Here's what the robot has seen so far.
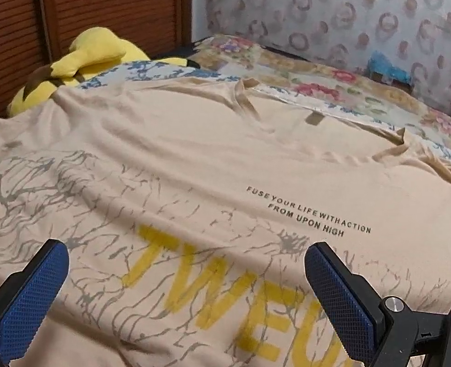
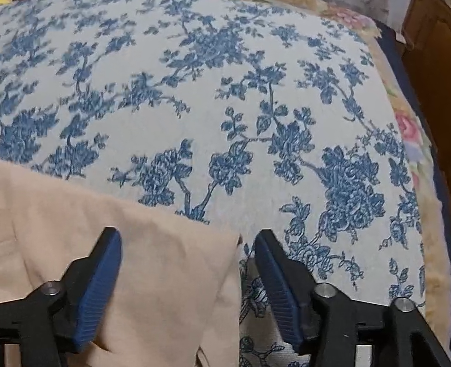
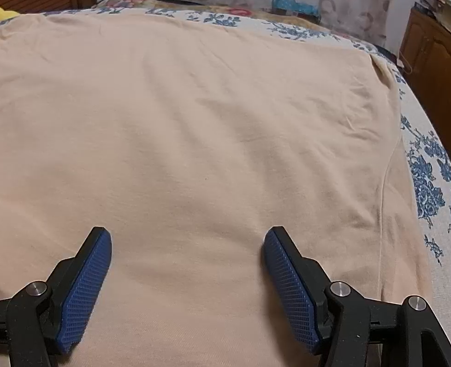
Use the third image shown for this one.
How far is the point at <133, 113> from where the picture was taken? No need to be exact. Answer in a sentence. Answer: Relative to the camera, the point at <133, 113> sits at a depth of 0.2 meters.
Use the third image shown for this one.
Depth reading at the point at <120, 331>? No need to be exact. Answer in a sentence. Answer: The distance from the camera to the point at <120, 331> comes out to 0.1 meters.
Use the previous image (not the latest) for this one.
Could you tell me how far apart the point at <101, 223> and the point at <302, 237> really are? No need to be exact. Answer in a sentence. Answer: The distance from the point at <101, 223> to the point at <302, 237> is 0.1 meters.
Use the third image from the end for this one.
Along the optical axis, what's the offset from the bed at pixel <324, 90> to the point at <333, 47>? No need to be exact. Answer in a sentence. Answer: The distance from the camera to the point at <333, 47> exceeds that to the bed at pixel <324, 90> by 0.7 meters.
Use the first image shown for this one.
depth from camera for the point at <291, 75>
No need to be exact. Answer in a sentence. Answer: As far as I can tell, the point at <291, 75> is 1.2 meters from the camera.
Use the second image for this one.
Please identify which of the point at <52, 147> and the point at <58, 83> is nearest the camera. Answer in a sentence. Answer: Of the point at <52, 147> and the point at <58, 83>, the camera is closer to the point at <52, 147>.
